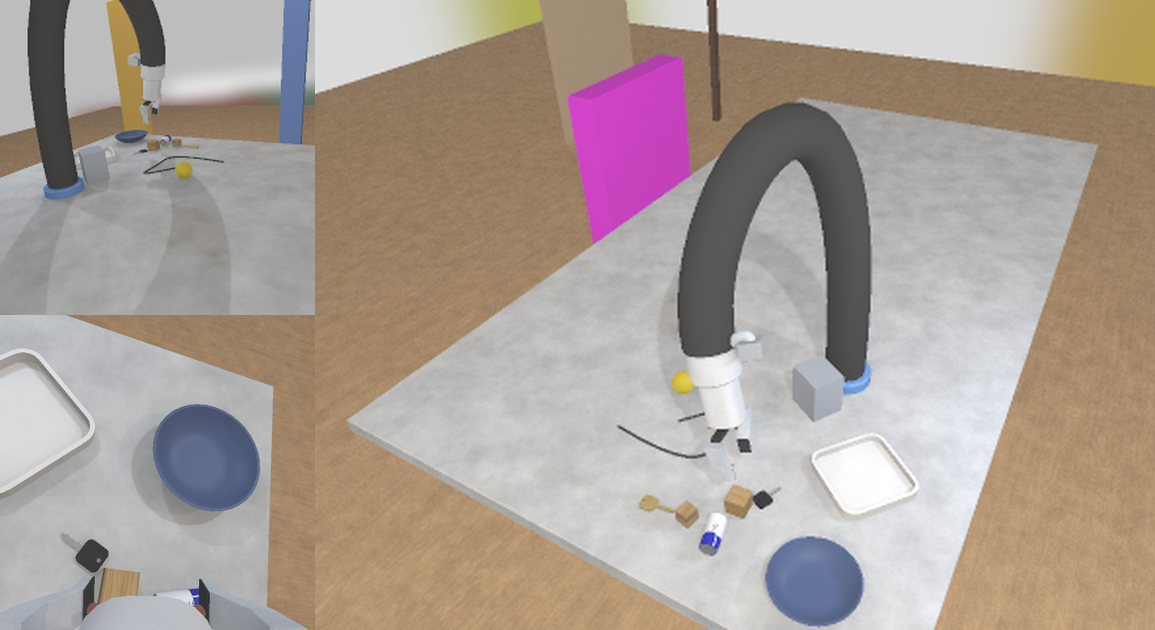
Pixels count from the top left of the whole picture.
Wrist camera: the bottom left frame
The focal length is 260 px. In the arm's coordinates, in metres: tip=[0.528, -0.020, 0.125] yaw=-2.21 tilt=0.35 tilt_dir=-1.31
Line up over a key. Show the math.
Key: at (88, 554)
Where the gripper would land: (127, 585)
Gap right in the image ~ -0.034 m
Gap up in the image ~ 0.026 m
Image right, in the arm's axes = (cos(yaw), sin(yaw)) = (cos(-2.21), sin(-2.21)) = (-0.597, -0.803)
Image up, in the arm's axes = (-sin(yaw), cos(yaw)) = (0.803, -0.597)
Move = gap right * image right + gap up * image up = -0.034 * (-0.597, -0.803) + 0.026 * (0.803, -0.597) = (0.041, 0.012) m
New position = tip + move = (0.528, -0.020) + (0.041, 0.012) = (0.569, -0.008) m
Distance to move = sqrt(0.041**2 + 0.012**2) = 0.043 m
Lined up already (within 0.02 m)? 0.043 >= 0.02, so no
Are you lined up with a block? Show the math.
Block: at (118, 584)
Where the gripper would land: (127, 585)
Gap right in the image ~ -0.008 m
Gap up in the image ~ 0.000 m
Image right, in the arm's axes = (cos(yaw), sin(yaw)) = (cos(-2.21), sin(-2.21)) = (-0.597, -0.803)
Image up, in the arm's axes = (-sin(yaw), cos(yaw)) = (0.803, -0.597)
Move = gap right * image right + gap up * image up = -0.008 * (-0.597, -0.803) + 0.000 * (0.803, -0.597) = (0.005, 0.006) m
New position = tip + move = (0.528, -0.020) + (0.005, 0.006) = (0.533, -0.014) m
Distance to move = sqrt(0.005**2 + 0.006**2) = 0.008 m
Lined up (within 0.02 m)? 0.008 < 0.02, so yes
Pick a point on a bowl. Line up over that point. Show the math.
Bowl: at (206, 457)
Where the gripper would land: (127, 585)
Gap right in the image ~ 0.089 m
Gap up in the image ~ 0.136 m
Image right, in the arm's axes = (cos(yaw), sin(yaw)) = (cos(-2.21), sin(-2.21)) = (-0.597, -0.803)
Image up, in the arm's axes = (-sin(yaw), cos(yaw)) = (0.803, -0.597)
Move = gap right * image right + gap up * image up = 0.089 * (-0.597, -0.803) + 0.136 * (0.803, -0.597) = (0.056, -0.153) m
New position = tip + move = (0.528, -0.020) + (0.056, -0.153) = (0.584, -0.173) m
Distance to move = sqrt(0.056**2 + (-0.153)**2) = 0.163 m
Lined up already (within 0.02 m)? 0.163 >= 0.02, so no
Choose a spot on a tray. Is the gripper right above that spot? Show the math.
Tray: at (6, 421)
Where the gripper would land: (127, 585)
Gap right in the image ~ -0.124 m
Gap up in the image ~ 0.151 m
Image right, in the arm's axes = (cos(yaw), sin(yaw)) = (cos(-2.21), sin(-2.21)) = (-0.597, -0.803)
Image up, in the arm's axes = (-sin(yaw), cos(yaw)) = (0.803, -0.597)
Move = gap right * image right + gap up * image up = -0.124 * (-0.597, -0.803) + 0.151 * (0.803, -0.597) = (0.195, 0.009) m
New position = tip + move = (0.528, -0.020) + (0.195, 0.009) = (0.723, -0.011) m
Distance to move = sqrt(0.195**2 + 0.009**2) = 0.195 m
Lined up (within 0.02 m)? 0.195 >= 0.02, so no
